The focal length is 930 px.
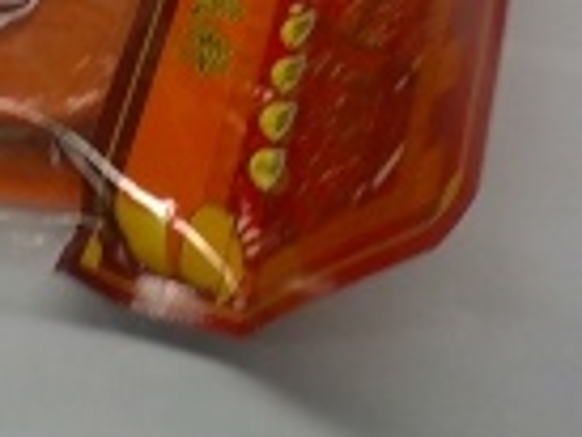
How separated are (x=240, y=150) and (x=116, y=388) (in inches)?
1.97

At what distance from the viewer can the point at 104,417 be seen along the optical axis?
0.513ft

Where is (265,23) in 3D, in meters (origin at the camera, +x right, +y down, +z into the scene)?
(-0.006, -0.040, 0.192)

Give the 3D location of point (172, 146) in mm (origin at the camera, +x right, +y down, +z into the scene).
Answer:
(-22, -13, 171)

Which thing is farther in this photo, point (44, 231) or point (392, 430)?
point (44, 231)

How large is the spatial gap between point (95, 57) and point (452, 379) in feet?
0.29

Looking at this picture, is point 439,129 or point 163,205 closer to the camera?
point 439,129

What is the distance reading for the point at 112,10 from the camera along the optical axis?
183mm

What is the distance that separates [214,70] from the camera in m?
0.18

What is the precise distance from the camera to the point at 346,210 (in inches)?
5.68

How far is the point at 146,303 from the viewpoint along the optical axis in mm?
161

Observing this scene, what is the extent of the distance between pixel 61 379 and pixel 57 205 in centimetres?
3.3

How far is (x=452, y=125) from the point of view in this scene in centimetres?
13.1

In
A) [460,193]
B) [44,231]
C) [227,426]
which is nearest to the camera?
[460,193]

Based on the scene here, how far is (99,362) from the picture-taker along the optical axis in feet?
0.53

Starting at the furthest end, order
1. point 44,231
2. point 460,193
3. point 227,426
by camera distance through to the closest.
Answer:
point 44,231 > point 227,426 > point 460,193

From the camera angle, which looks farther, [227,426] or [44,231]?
[44,231]

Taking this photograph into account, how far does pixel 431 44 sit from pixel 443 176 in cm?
3.0

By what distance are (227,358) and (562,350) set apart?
0.06m

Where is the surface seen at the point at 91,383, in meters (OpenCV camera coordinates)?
(-0.036, 0.029, 0.160)

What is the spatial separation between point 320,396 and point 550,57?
9.0 cm

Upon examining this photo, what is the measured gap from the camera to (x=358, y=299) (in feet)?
0.56

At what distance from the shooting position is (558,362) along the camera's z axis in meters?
0.17
